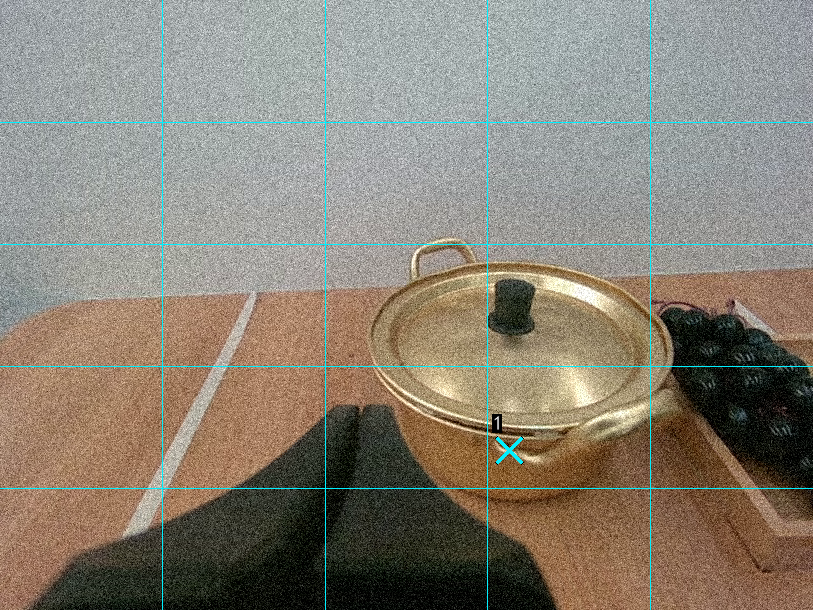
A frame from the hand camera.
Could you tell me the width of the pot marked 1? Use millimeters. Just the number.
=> 159
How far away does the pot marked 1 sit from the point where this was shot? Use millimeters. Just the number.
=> 228
